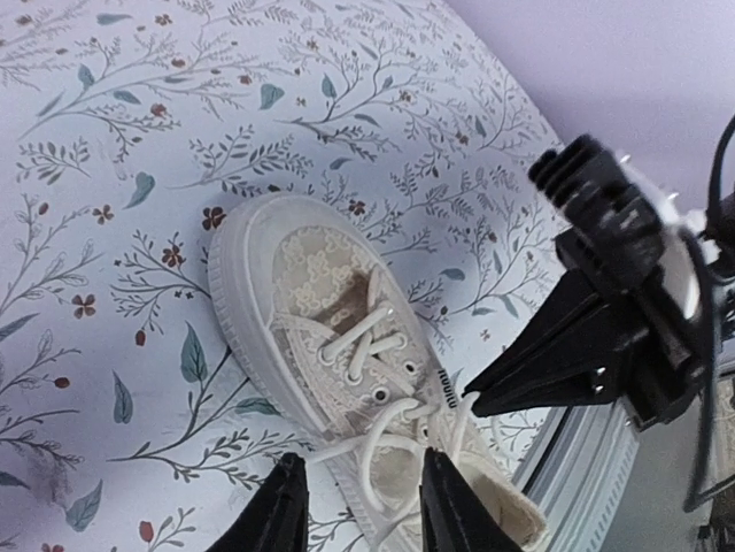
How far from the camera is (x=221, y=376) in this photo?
19.4 cm

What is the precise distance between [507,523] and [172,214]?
0.845ft

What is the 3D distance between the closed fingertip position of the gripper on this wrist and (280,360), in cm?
8.6

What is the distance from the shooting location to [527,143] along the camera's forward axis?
0.475 m

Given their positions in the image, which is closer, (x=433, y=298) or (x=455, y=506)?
(x=455, y=506)

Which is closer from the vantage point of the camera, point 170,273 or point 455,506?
point 455,506

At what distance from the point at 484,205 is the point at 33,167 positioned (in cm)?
36.8

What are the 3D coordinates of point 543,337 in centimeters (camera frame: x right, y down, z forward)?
(7.9, 2.9, 15.9)

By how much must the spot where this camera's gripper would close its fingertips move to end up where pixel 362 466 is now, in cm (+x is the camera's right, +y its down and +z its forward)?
(-0.1, 3.3, 6.3)

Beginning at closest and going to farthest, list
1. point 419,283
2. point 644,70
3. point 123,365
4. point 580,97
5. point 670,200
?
point 670,200, point 123,365, point 419,283, point 644,70, point 580,97

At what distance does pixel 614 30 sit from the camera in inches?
16.94

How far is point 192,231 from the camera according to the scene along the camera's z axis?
0.214 metres

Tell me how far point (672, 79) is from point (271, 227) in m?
0.613

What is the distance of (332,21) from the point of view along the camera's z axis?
1.193 ft

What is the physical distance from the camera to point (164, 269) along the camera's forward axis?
0.199m

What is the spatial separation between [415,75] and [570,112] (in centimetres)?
32.8

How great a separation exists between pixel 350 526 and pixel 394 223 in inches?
8.34

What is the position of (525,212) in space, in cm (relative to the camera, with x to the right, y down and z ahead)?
(17.7, -6.4, 40.2)

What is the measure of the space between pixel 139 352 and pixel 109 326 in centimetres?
2.1

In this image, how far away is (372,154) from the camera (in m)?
0.312

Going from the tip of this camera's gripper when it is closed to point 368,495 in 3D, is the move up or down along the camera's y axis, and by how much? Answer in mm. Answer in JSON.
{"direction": "down", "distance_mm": 49}

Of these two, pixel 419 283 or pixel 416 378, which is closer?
pixel 416 378

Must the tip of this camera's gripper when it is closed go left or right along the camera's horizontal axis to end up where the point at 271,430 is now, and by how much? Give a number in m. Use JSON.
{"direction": "left", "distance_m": 0.050}

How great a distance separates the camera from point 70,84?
199 mm

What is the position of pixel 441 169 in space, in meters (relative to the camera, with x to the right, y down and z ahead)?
(0.072, -0.094, 0.351)

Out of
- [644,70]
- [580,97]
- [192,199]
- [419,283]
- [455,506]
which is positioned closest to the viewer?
[455,506]

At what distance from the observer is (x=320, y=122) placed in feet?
0.974
